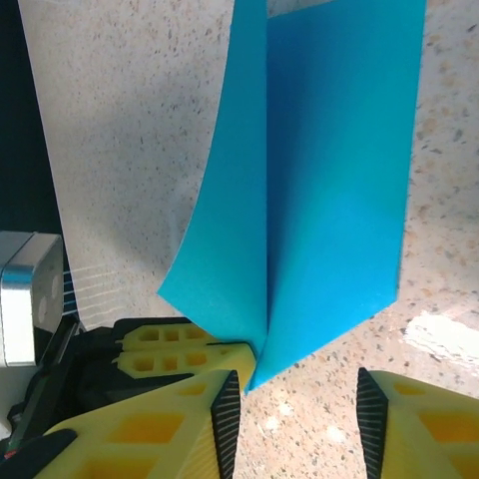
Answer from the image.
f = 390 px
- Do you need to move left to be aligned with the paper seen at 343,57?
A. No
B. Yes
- A. No
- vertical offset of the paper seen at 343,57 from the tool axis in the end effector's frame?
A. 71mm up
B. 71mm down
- A. 71mm up
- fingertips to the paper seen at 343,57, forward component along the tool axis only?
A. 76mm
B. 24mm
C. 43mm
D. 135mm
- A. 76mm
